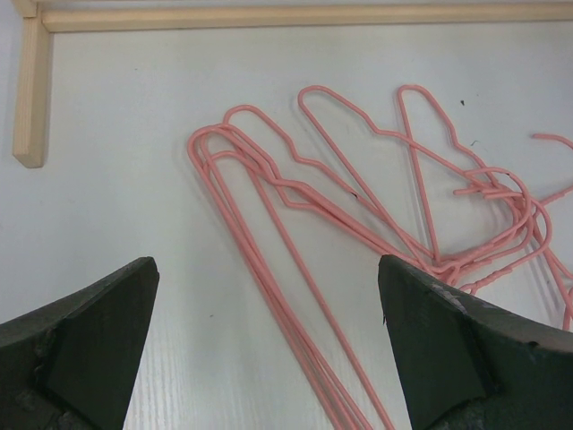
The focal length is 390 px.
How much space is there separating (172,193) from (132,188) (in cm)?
3.2

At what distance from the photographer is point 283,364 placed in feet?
0.913

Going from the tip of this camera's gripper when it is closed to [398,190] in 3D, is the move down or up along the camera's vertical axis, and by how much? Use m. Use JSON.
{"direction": "up", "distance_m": 0.040}

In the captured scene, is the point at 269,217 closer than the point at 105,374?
No

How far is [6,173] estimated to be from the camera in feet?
0.954

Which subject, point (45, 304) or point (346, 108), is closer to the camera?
point (45, 304)

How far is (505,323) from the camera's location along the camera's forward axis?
0.273ft

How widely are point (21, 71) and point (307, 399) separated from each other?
335mm

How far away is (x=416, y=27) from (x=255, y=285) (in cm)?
31.5

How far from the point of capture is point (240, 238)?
29.9cm

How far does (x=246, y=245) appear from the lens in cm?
29.8

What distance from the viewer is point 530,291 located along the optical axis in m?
0.328

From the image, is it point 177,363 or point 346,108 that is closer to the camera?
point 177,363

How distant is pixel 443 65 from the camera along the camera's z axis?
1.293ft

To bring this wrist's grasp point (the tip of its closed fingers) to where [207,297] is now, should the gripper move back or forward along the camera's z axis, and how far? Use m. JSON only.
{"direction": "forward", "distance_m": 0.136}

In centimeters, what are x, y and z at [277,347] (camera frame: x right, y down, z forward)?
(-0.7, 9.6, 28.1)

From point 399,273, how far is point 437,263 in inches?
8.42

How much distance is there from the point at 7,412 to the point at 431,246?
0.314 metres

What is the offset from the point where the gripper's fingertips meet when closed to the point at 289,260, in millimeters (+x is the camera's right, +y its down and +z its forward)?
(10, 16, 155)

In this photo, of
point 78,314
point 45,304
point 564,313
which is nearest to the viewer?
point 78,314

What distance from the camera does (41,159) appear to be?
0.297m

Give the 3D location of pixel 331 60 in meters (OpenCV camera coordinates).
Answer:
(0.043, -0.149, 0.374)

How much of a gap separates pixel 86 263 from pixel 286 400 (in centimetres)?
17.6

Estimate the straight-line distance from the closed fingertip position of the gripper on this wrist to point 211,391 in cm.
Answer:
16.1

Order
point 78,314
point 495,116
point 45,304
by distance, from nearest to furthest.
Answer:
point 78,314 → point 45,304 → point 495,116

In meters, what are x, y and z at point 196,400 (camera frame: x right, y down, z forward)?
(-0.062, 0.128, 0.262)

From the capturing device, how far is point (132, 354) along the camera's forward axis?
0.120 metres
